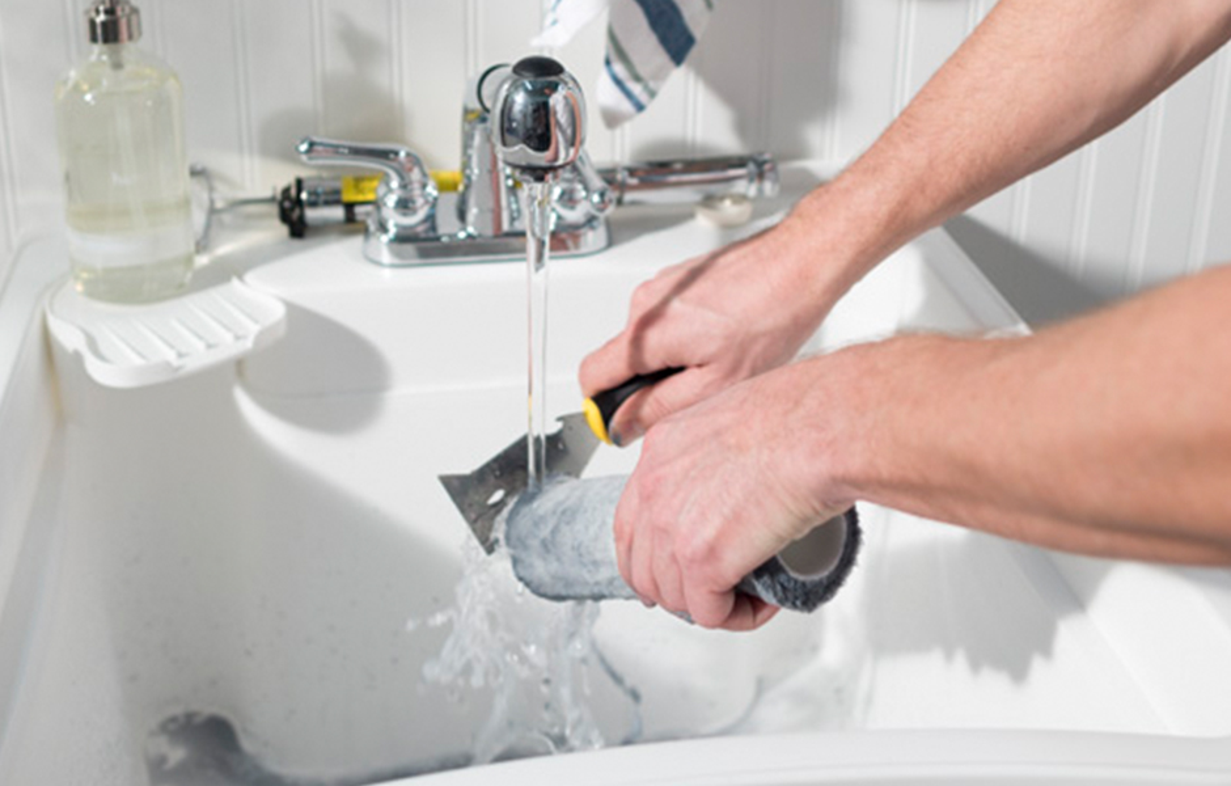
Measured from the camera, the plastic soap dish at 166,330 is 147 centimeters away.
At full length, the plastic soap dish at 166,330 measures close to 13 centimeters.
